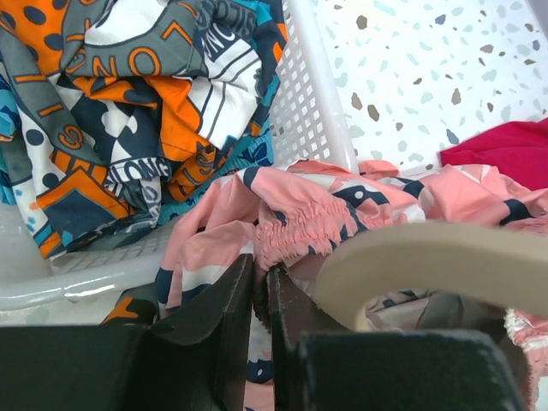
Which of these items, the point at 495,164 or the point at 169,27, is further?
the point at 495,164

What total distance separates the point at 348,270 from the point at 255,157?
238 millimetres

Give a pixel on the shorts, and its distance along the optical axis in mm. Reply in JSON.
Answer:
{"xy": [291, 218], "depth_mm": 126}

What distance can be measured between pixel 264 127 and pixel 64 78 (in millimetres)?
152

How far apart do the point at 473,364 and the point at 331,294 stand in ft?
0.181

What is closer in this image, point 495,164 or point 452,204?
point 452,204

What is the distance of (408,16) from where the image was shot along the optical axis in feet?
1.336

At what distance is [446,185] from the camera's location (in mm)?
241

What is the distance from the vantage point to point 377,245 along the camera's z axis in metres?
0.075

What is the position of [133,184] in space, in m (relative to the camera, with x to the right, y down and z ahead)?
(-0.107, -0.017, 0.244)

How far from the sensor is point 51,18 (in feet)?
0.724

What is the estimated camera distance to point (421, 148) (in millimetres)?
383

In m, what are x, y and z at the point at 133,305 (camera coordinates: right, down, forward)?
(-0.091, 0.060, 0.206)

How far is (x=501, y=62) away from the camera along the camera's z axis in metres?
0.428

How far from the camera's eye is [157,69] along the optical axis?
0.689 ft

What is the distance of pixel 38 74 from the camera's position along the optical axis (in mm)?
208

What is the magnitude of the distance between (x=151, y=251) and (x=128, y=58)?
124mm

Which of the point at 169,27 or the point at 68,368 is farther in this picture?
the point at 169,27
